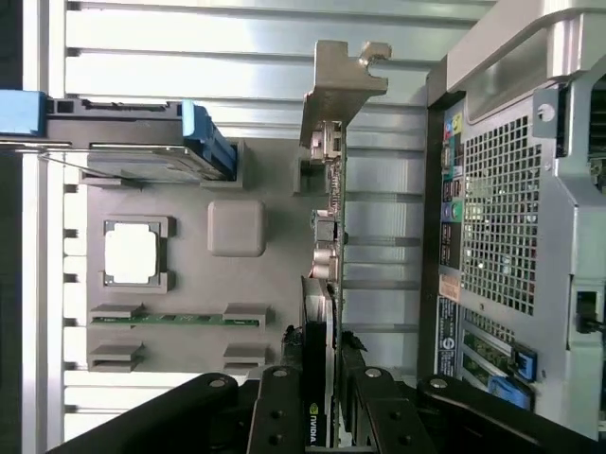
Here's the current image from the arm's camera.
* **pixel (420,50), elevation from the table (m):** 0.000
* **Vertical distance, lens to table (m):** 0.335
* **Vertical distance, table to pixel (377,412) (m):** 0.252
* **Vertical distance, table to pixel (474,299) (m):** 0.078
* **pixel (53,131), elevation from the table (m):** 0.155
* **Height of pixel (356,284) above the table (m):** 0.000
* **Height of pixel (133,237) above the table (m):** 0.020
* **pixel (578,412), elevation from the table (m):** 0.167
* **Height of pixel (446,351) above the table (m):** 0.016
